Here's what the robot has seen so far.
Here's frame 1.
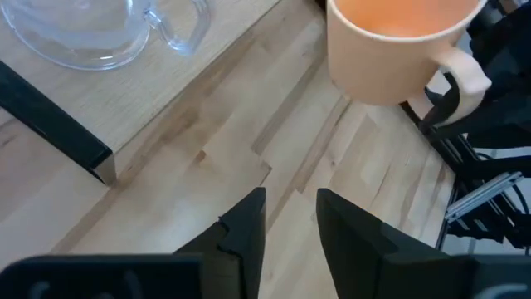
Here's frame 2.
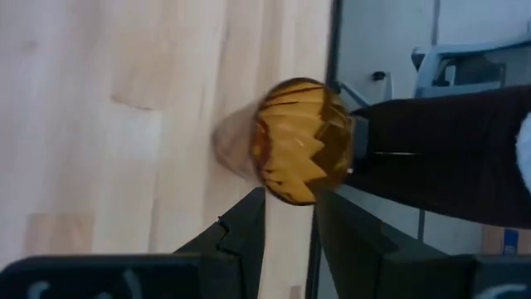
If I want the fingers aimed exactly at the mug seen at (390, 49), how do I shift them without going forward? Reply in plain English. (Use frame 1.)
The sideways and vertical offset from the gripper's axis to the mug seen at (390, 49) is 6 centimeters to the right and 6 centimeters up.
